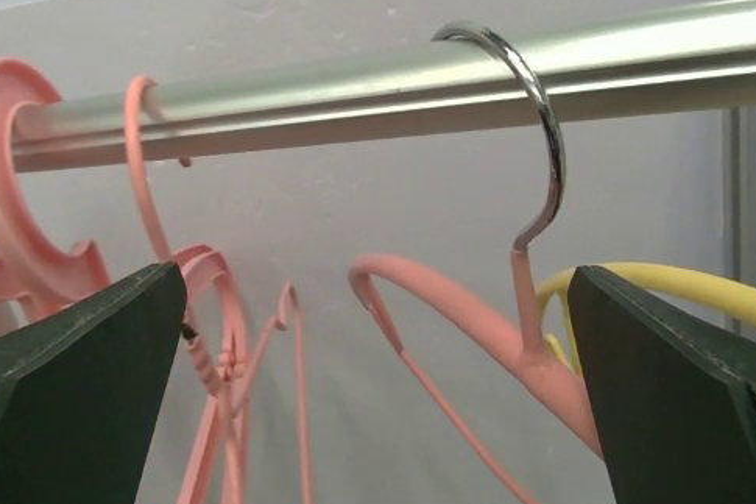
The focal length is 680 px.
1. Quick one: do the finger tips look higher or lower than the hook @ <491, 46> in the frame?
lower
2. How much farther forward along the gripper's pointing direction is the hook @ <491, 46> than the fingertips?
3.1 cm
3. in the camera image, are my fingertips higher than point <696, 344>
yes
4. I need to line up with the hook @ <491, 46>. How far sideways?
right: 2.5 cm
